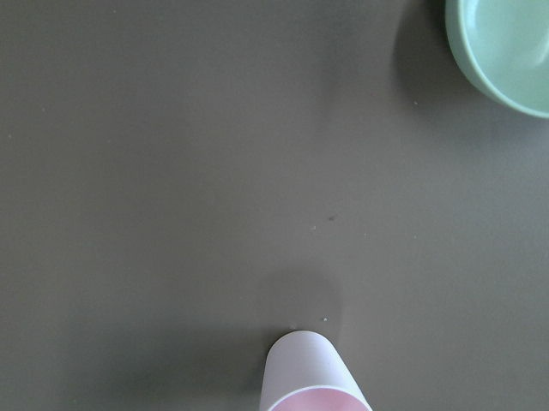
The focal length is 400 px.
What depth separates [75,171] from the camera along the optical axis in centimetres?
27.8

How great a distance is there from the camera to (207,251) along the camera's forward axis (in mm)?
297

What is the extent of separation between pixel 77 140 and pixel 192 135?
79mm

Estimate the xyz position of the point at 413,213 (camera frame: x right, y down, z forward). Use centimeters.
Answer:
(10.5, 0.7, 30.0)

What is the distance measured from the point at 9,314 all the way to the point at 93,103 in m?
0.174

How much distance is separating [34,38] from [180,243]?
16.7 centimetres

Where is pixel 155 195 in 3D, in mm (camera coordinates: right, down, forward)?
(-86, -6, 285)

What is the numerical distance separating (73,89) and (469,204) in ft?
0.969

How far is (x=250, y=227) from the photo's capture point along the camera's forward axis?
0.295 m

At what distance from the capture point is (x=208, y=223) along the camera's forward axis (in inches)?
11.52

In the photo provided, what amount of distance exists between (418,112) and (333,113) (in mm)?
61

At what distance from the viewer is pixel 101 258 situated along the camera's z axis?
29.4cm

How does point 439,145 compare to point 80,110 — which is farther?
point 439,145

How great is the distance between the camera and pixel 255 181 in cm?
28.7

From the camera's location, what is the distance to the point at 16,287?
295 mm

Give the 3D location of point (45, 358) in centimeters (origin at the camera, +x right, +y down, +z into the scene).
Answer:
(-18.0, 12.1, 30.9)

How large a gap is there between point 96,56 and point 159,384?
0.251 meters

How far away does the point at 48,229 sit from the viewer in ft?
0.939

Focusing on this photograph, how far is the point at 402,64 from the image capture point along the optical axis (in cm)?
27.5

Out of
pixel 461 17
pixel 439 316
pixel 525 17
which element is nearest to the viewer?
pixel 461 17

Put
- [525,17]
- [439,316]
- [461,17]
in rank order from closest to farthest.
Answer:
1. [461,17]
2. [525,17]
3. [439,316]

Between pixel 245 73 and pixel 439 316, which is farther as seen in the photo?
pixel 439 316
